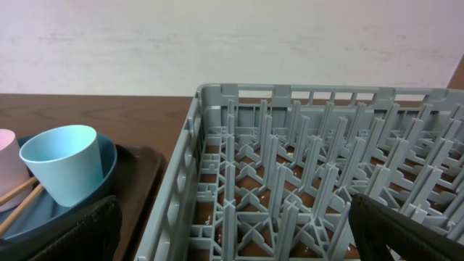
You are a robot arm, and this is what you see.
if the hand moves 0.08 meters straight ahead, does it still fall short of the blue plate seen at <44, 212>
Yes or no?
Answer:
yes
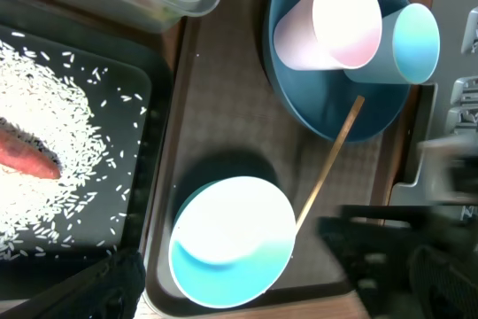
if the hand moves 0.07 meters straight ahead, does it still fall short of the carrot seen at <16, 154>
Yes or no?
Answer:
yes
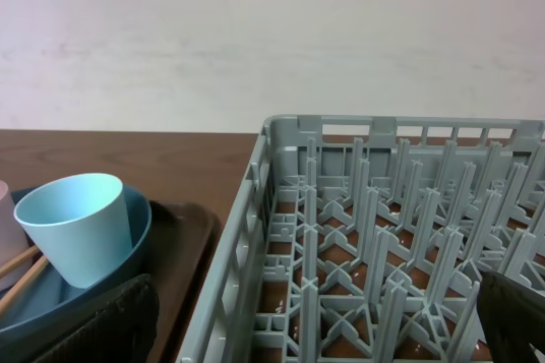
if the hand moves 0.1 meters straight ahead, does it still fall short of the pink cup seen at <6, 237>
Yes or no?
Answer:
yes
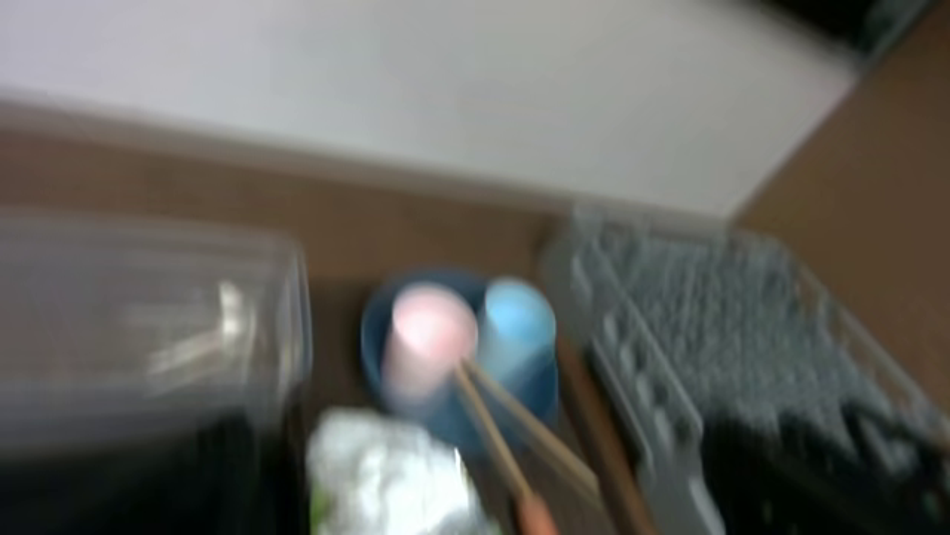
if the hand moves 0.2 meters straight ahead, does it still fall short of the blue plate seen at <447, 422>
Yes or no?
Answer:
yes
